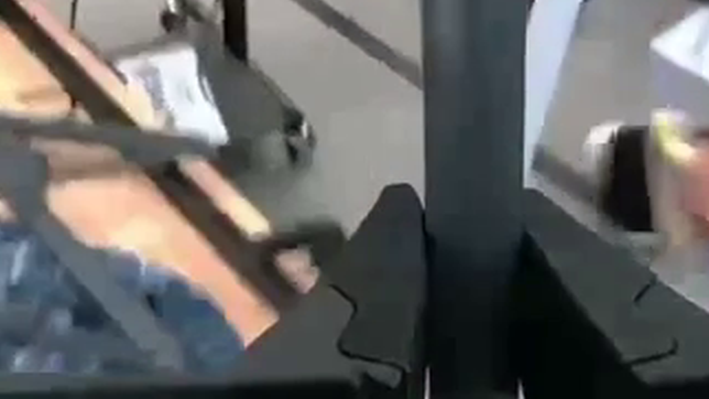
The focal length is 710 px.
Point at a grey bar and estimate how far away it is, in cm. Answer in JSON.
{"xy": [470, 144], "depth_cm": 8.1}
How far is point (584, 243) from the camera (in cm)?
8.3
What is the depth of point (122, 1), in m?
1.95
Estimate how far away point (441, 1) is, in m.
0.08
